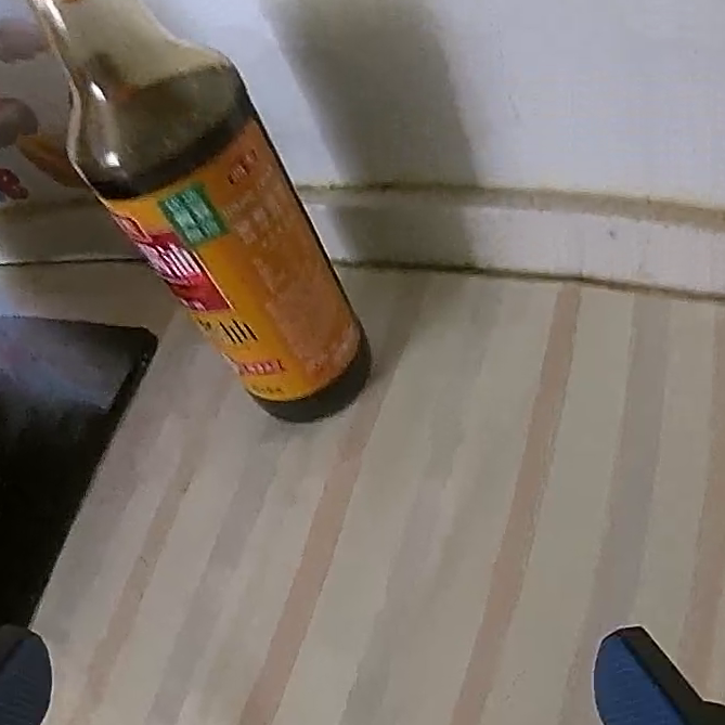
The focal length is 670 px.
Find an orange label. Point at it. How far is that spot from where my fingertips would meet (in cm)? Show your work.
Where the fingertips would meet: pixel (318, 614), depth ≈ 13.1 cm
Orange label: pixel (232, 237), depth ≈ 21.9 cm
Ahead = object depth − fingertip depth = 21.9 − 13.1 = 8.8 cm
Right of the fingertips ≈ -2.9 cm
Down from the fingertips ≈ -10.4 cm
Distance = √(ahead² + right² + down²) = √(8.8² + (-2.9)² + (-10.4)²) = 13.9 cm
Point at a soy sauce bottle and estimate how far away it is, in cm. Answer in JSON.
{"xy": [165, 134], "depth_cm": 18.8}
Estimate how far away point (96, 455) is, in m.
0.35
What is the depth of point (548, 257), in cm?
30.4
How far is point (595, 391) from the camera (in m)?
0.28
